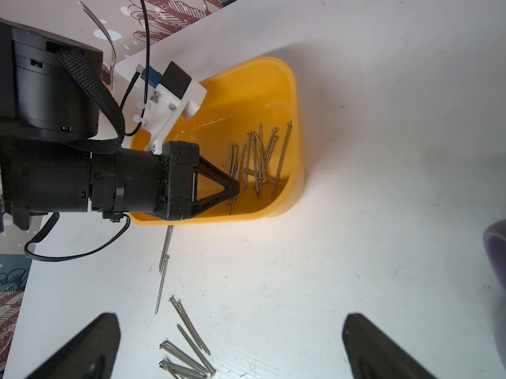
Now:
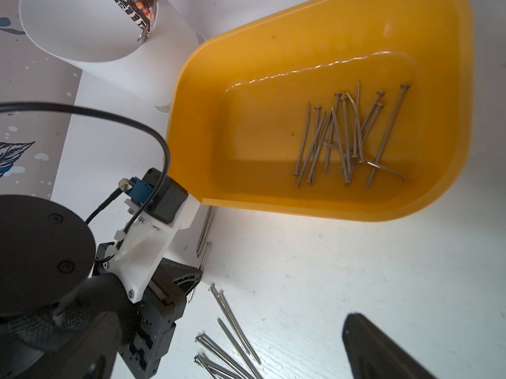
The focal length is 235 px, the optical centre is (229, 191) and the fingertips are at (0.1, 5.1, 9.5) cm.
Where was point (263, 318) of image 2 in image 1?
[210, 315]
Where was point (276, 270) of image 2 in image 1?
[218, 274]
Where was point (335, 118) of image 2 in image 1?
[248, 151]
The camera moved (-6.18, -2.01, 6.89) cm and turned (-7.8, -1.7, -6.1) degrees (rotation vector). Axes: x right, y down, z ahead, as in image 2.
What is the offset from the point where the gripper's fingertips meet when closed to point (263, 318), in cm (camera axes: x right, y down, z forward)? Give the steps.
Same point in image 1: (210, 315)
Lens distortion: small
With the camera's turn undone = (210, 315) rotated by (7.8, 1.7, 6.1) degrees = (207, 274)
Disparity in x = 207 - 263 = -56 px
Pixels from centre = 207 - 229 = -22 px
Depth = (focal length * move right - pixels from centre * move ahead) / disparity = (235 * (-6.18) - (-22) * 6.89) / (-56) = (-1452.3 - (-151.58)) / (-56) = -1300.72 / (-56) = 23.2 cm
Right of the camera ≈ 3.3 cm
Down from the camera ≈ 11.7 cm
Offset = (right, down, depth) - fingertips = (3.3, 11.7, 23.2) - (0.1, 5.1, 9.5) = (3.2, 6.6, 13.7) cm
Would the fingertips close on that exact spot? no
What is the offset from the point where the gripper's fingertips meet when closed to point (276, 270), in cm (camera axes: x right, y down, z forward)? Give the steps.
Same point in image 1: (218, 274)
Lens distortion: small
With the camera's turn undone = (218, 274) rotated by (7.8, 1.7, 6.1) degrees = (218, 238)
Disparity in x = 218 - 276 = -58 px
Pixels from centre = 218 - 229 = -11 px
Depth = (focal length * move right - pixels from centre * move ahead) / disparity = (235 * (-6.18) - (-11) * 6.89) / (-58) = (-1452.3 - (-75.79)) / (-58) = -1376.51 / (-58) = 23.7 cm
Right of the camera ≈ 4.7 cm
Down from the camera ≈ 7.5 cm
Offset = (right, down, depth) - fingertips = (4.7, 7.5, 23.7) - (0.1, 5.1, 9.5) = (4.6, 2.4, 14.2) cm
Would the fingertips close on that exact spot? no
